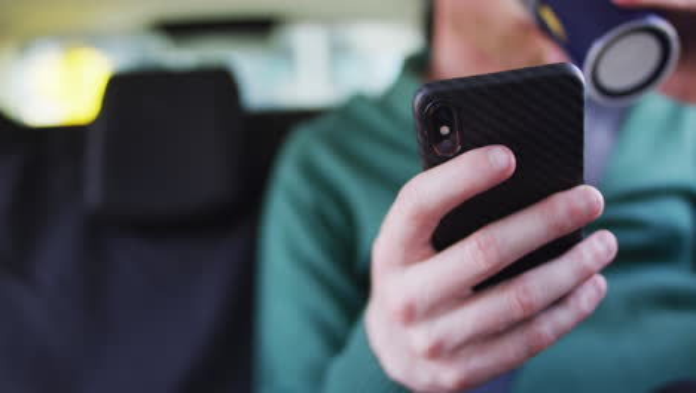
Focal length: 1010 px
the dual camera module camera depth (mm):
469
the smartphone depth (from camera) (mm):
464
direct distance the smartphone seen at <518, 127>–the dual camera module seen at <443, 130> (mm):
34
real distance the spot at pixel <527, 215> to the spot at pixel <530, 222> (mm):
4
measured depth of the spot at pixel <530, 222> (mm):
491
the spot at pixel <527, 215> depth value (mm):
491
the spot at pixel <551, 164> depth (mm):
482
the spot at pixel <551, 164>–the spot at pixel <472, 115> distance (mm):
49
